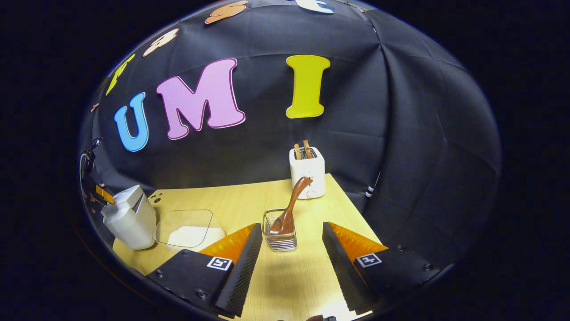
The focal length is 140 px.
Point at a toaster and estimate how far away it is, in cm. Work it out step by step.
Pixel: (307, 171)
Edge pixels: (291, 174), (324, 171)
Apparent size = sqrt((324 - 291)**2 + (174 - 171)**2) = 33 px
Real size ~ 11.8 cm
Distance from the camera = focal length * real size / apparent size = 140 * 11.8 / 33 = 50.1 cm
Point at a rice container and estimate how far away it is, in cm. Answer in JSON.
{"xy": [187, 230], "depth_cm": 36.9}
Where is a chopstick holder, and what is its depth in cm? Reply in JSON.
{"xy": [279, 239], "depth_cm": 29.5}
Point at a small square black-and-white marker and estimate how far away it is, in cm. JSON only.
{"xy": [219, 263], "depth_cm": 6.0}
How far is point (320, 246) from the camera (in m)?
0.32
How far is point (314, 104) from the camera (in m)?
0.52
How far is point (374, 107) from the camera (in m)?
0.49
